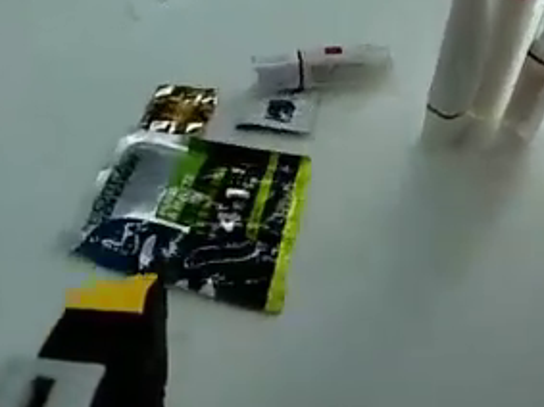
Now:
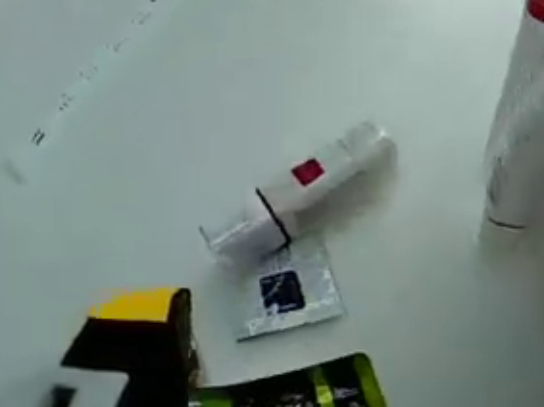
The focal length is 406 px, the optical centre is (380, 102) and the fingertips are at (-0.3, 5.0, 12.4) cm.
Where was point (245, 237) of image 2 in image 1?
[276, 68]
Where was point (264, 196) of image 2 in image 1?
[300, 53]
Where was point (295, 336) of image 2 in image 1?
[273, 134]
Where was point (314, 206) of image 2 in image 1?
[325, 67]
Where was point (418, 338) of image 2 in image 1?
[349, 165]
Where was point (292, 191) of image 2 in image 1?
[317, 55]
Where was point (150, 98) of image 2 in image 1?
[249, 3]
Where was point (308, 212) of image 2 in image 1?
[320, 69]
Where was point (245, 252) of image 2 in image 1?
[271, 81]
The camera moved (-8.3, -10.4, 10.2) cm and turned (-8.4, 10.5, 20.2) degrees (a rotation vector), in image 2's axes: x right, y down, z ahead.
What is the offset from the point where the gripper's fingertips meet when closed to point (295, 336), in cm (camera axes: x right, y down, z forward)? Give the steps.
Match in image 1: (273, 134)
Lens distortion: too large to triangulate
Estimated depth ≈ 18.4 cm
Right of the camera ≈ -4.5 cm
Down from the camera ≈ 12.3 cm
Offset = (right, down, depth) - fingertips = (-4.5, 12.3, 18.4) - (-0.3, 5.0, 12.4) = (-4.2, 7.3, 6.0) cm
Between the fingers? no
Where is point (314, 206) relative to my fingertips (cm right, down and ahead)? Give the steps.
Match in image 1: (325, 67)
Lens distortion: small
With the camera's turn undone = (325, 67) rotated by (8.4, -10.5, -20.2) degrees = (226, 40)
Parallax in y = 40 - 206 = -166 px
Pixels from centre = 40 - 102 = -62 px
Depth = (focal length × move down - pixels from centre × move ahead) / parallax = (406 × (-10.4) - (-62) × 10.2) / (-166) = (-4222.4 - (-632.4)) / (-166) = -3590 / (-166) = 21.6 cm
Right of the camera ≈ -3.6 cm
Down from the camera ≈ 5.7 cm
Offset = (right, down, depth) - fingertips = (-3.6, 5.7, 21.6) - (-0.3, 5.0, 12.4) = (-3.3, 0.7, 9.2) cm
Between the fingers? no
